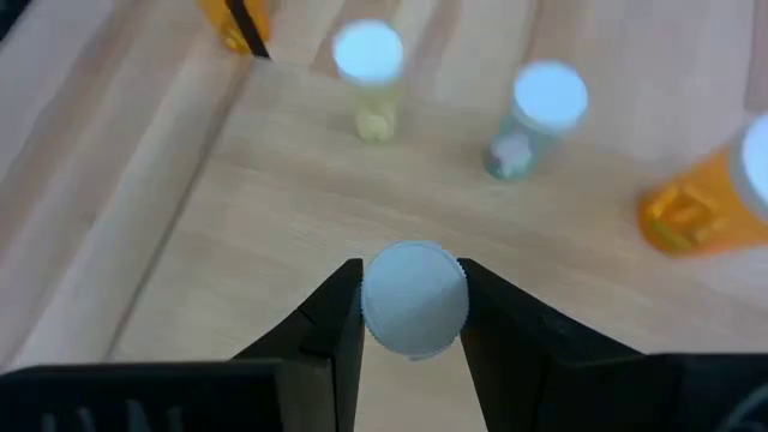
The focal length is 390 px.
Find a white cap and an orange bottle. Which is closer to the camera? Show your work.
White cap: pixel (366, 42), depth ~ 15.2 cm
Orange bottle: pixel (222, 19), depth ~ 26.1 cm
Compare the depths: 15.2 < 26.1
Answer: white cap
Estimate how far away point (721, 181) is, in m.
0.142
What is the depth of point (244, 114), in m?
0.216
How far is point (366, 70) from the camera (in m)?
0.150
